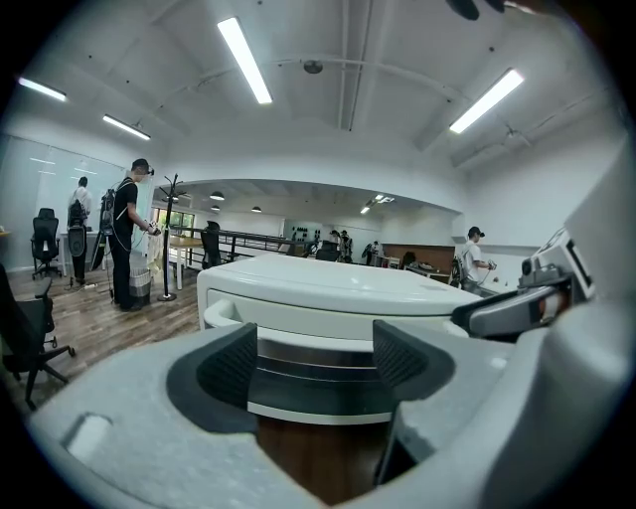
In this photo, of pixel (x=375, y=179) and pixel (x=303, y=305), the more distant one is pixel (x=375, y=179).
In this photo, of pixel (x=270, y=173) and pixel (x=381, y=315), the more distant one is pixel (x=270, y=173).
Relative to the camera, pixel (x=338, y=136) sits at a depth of 2.51 m.
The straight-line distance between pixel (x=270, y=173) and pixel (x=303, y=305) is 3.06 m.
